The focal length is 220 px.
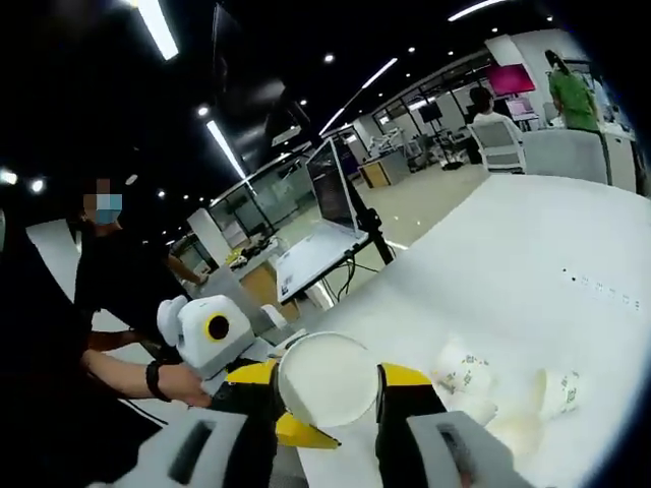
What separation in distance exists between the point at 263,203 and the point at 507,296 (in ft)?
18.530

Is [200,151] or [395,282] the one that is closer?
[395,282]

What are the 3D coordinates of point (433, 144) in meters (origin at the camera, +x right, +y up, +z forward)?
(2.595, 2.759, 4.121)

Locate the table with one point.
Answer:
(529, 275)

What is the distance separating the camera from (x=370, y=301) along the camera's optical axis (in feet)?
1.805

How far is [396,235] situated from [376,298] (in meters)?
2.020

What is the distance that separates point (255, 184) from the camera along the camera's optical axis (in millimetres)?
5176

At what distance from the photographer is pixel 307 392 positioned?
8.8cm

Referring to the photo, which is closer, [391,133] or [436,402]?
[436,402]

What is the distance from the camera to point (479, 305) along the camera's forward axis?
0.337 meters

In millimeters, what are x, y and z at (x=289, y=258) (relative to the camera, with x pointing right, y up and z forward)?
(-127, 3, 740)

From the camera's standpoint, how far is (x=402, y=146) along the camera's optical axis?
449.3 cm

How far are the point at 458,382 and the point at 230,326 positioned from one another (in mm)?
287

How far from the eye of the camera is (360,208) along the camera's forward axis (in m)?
0.644

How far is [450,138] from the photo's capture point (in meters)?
3.312

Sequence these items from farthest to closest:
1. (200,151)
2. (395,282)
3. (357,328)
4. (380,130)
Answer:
1. (380,130)
2. (200,151)
3. (395,282)
4. (357,328)

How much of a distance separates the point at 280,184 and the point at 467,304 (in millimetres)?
5570

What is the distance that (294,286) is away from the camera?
1.720 ft
